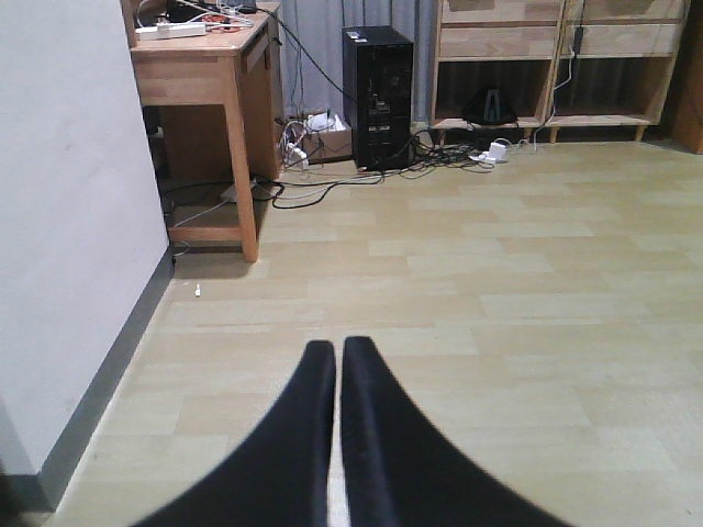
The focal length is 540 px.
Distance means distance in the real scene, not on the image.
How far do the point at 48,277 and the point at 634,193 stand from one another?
2.224 meters

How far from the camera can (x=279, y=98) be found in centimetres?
259.3

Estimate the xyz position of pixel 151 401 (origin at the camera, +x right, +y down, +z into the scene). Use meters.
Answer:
(-0.462, 0.394, 1.340)

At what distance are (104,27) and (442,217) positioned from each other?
4.453 feet

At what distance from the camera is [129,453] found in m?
1.205

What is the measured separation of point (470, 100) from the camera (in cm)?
290.7

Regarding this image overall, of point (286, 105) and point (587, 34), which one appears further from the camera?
point (286, 105)

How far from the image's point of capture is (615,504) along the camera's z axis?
1.069m

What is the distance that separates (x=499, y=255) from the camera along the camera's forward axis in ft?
6.244

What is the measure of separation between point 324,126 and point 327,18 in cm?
66.4

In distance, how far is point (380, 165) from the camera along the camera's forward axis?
8.548 ft

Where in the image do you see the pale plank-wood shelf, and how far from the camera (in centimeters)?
(494,42), 264.2 centimeters

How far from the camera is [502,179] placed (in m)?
2.494

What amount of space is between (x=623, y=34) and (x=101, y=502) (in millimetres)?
2829

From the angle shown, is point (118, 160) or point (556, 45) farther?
point (556, 45)

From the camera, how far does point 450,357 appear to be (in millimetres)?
1448

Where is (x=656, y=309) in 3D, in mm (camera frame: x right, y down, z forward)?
(931, 200, 1607)

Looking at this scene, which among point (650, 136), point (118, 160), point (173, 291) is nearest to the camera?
point (118, 160)

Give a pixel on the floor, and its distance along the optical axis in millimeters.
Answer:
(494,276), 1788 millimeters
